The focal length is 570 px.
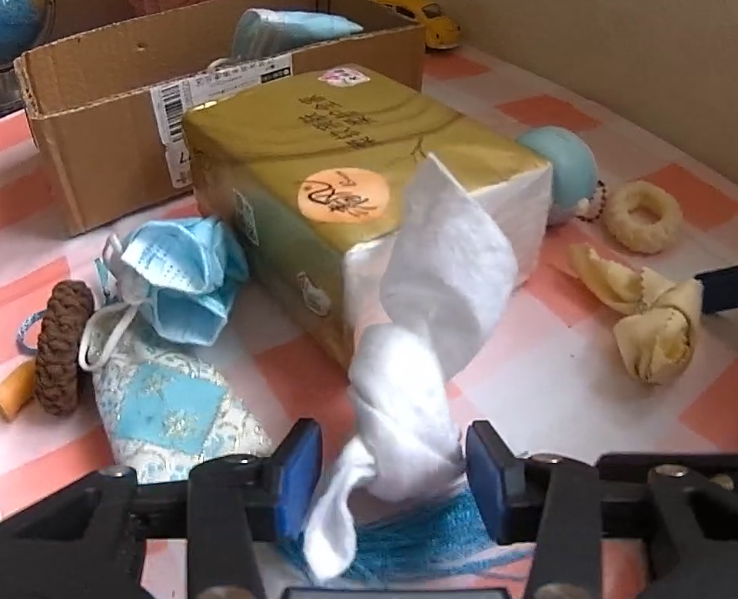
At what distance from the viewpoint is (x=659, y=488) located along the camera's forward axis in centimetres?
8.5

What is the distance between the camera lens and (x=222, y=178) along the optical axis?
0.218 metres

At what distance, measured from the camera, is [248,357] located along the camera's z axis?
0.680 ft

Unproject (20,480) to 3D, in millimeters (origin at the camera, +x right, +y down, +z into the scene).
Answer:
(-123, 63, 168)

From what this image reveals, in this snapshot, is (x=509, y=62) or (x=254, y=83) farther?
(x=509, y=62)

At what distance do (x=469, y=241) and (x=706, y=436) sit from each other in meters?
0.121

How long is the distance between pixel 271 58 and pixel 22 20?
2.786 ft

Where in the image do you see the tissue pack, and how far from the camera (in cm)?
[370, 196], 17.7 cm

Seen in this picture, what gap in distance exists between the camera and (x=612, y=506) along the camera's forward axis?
0.090m

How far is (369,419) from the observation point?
0.136m

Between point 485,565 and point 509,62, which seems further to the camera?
point 509,62

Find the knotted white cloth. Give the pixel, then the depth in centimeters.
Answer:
(413, 395), 13.7 centimeters

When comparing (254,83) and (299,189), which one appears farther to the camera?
(254,83)

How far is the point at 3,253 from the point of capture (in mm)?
260

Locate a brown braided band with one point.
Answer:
(60, 345)

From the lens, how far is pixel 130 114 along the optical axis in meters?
0.239

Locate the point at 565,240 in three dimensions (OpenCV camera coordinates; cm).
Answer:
(9.2, -2.8, 25.6)

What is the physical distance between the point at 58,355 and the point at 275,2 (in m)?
0.309

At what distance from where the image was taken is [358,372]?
143mm

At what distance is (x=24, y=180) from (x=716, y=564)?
1.258ft
